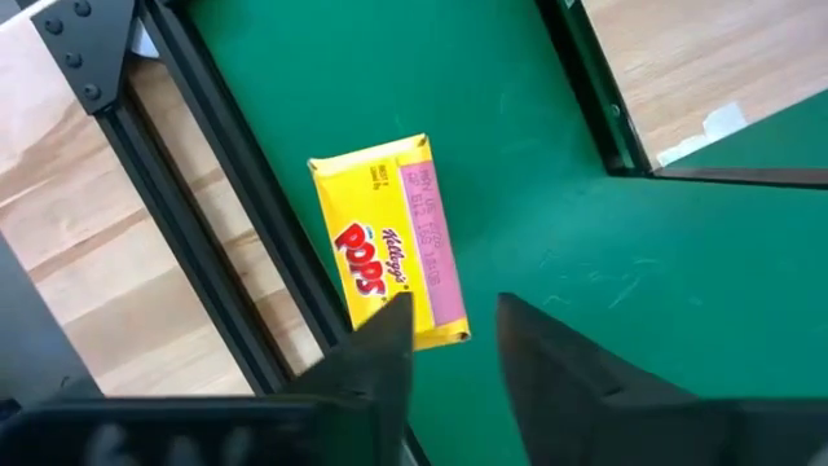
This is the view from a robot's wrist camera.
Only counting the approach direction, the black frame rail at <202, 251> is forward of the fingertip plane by 14 cm.
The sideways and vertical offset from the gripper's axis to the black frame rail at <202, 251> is 15 cm left and 4 cm down.
